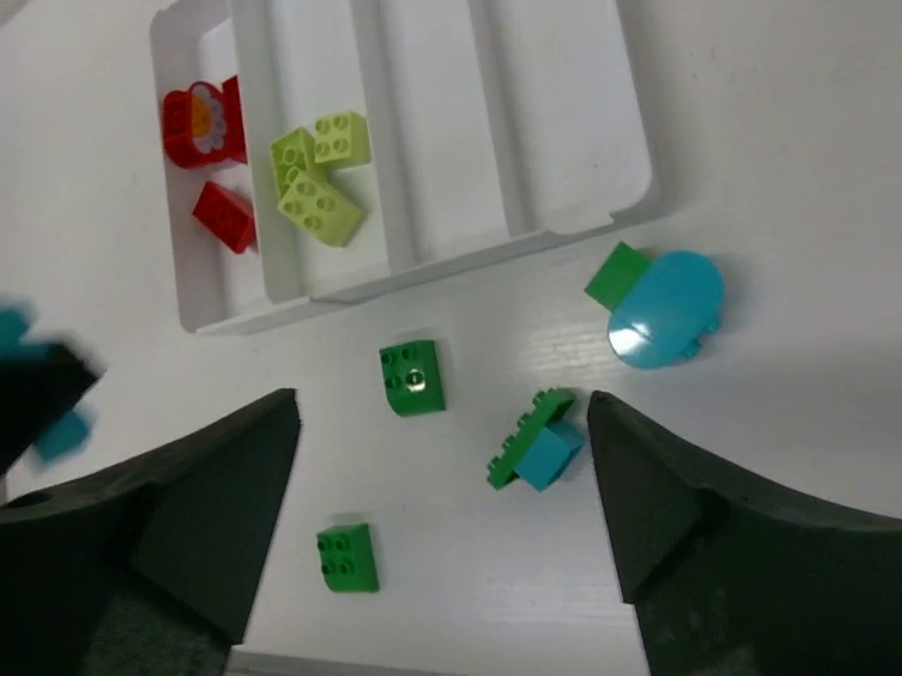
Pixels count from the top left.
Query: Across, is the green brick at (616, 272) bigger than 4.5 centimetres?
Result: no
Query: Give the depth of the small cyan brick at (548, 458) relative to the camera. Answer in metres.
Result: The camera is 0.295 metres from the small cyan brick at (548, 458).
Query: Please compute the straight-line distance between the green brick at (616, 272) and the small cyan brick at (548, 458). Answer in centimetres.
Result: Around 10.4 centimetres.
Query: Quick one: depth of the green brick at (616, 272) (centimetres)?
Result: I'd estimate 27.9 centimetres.
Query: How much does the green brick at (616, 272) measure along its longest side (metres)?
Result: It's about 0.032 metres long.
